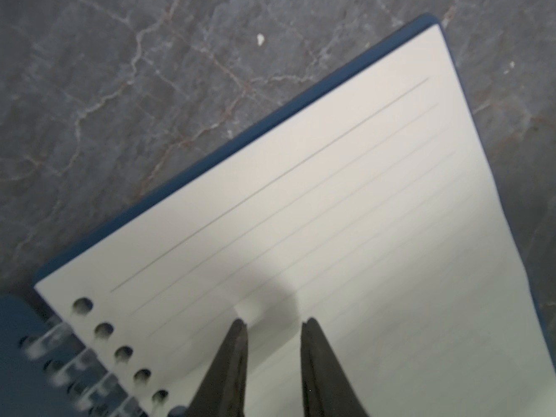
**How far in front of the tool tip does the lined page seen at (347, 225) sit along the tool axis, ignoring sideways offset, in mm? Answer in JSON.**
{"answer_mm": 19}

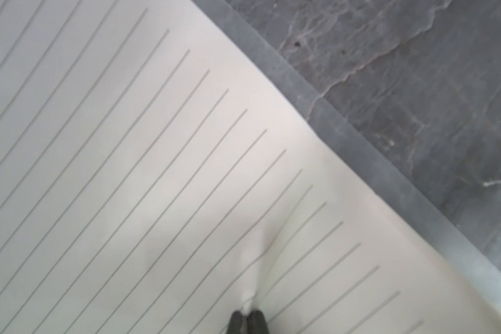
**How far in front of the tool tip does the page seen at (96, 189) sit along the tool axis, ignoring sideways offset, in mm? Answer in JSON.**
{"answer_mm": 16}

